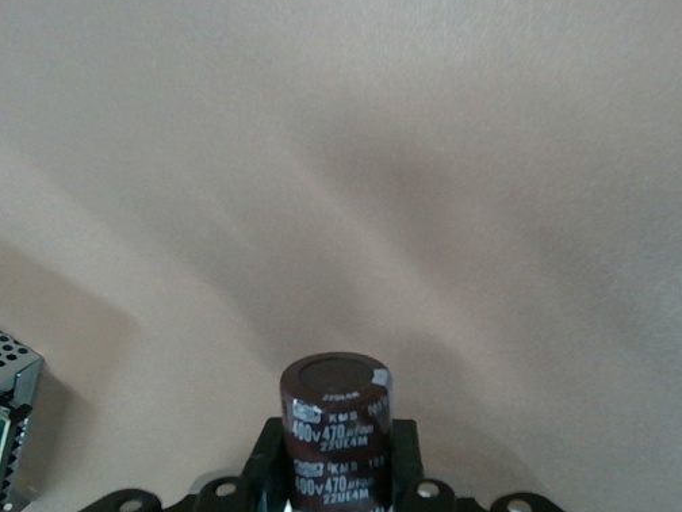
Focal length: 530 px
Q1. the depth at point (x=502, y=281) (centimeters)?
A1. around 17.6 centimeters

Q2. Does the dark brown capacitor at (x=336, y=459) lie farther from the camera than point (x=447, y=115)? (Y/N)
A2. N

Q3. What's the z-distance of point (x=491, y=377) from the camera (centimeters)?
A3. around 18.8 centimeters

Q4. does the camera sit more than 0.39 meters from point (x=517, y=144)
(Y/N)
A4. N

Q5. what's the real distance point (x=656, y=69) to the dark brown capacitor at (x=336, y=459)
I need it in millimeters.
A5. around 141 millimeters

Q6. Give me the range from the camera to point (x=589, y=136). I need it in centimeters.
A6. around 15.5 centimeters

